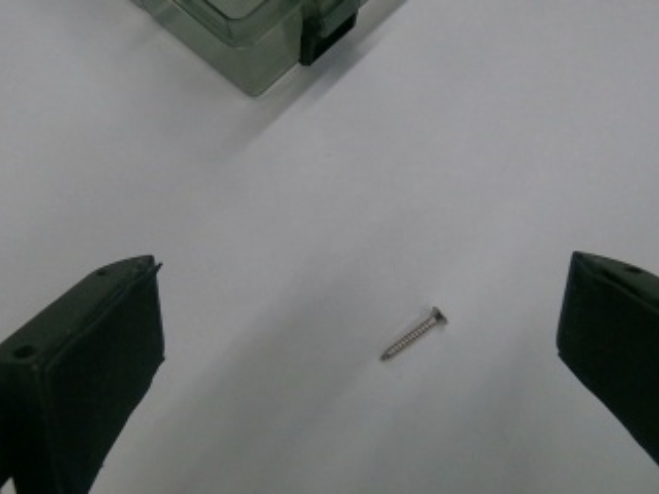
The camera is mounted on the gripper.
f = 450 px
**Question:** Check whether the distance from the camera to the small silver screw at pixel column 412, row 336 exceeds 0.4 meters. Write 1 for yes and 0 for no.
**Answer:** 0

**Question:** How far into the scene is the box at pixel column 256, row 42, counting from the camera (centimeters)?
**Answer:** The camera is 14 centimeters from the box at pixel column 256, row 42.

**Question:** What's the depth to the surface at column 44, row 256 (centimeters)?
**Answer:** Close to 15 centimeters.

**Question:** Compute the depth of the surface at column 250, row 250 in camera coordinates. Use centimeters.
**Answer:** Close to 15 centimeters.

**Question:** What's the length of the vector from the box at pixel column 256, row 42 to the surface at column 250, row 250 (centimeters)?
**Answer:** I get 7 centimeters.

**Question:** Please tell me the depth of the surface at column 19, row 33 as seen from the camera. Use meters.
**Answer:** I'd estimate 0.18 meters.

